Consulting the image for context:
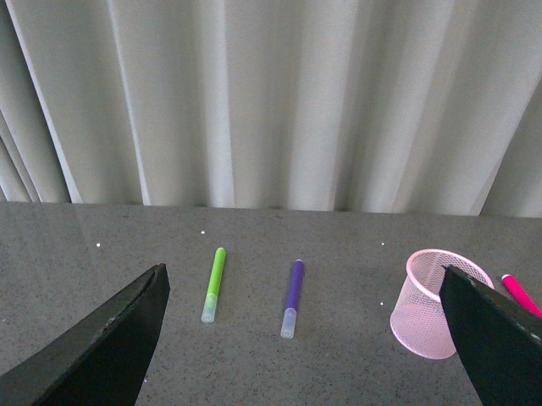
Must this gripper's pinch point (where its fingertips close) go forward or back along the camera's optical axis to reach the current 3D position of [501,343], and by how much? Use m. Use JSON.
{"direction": "back", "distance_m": 0.025}

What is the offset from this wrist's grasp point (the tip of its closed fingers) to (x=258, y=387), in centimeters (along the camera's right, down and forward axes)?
(-2.2, 17.1, 25.7)

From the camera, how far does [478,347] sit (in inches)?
3.31

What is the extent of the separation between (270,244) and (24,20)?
1.564ft

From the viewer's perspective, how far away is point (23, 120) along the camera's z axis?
0.55m

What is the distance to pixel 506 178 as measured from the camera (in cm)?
65.5

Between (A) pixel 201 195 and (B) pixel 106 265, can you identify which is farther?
(A) pixel 201 195

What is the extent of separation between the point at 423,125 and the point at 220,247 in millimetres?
401

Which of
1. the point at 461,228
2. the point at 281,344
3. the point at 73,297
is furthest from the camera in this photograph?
the point at 461,228

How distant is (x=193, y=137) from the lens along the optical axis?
617mm

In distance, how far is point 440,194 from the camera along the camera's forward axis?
26.67 inches

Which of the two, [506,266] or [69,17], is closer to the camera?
[69,17]

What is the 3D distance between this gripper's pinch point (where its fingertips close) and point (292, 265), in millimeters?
432

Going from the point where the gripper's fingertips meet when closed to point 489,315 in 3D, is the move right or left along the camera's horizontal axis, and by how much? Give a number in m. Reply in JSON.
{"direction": "right", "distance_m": 0.043}

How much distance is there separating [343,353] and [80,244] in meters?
0.44

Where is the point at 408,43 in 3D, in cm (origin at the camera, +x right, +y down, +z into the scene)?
(20.8, -24.9, 50.6)

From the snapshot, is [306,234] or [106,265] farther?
[306,234]

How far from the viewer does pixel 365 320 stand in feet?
1.45

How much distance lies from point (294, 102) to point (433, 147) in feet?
0.92

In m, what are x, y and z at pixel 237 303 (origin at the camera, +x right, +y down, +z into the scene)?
(-0.045, 0.129, 0.456)

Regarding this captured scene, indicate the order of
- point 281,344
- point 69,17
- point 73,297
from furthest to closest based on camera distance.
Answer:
1. point 69,17
2. point 73,297
3. point 281,344

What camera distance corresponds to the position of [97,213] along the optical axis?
2.049ft

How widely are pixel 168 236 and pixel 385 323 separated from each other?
366 millimetres

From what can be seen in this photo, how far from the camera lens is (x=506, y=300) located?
0.270 ft

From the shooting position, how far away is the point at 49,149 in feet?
1.96

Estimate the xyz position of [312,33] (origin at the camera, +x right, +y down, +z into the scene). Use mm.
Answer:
(62, -256, 492)

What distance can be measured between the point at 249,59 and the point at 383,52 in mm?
216
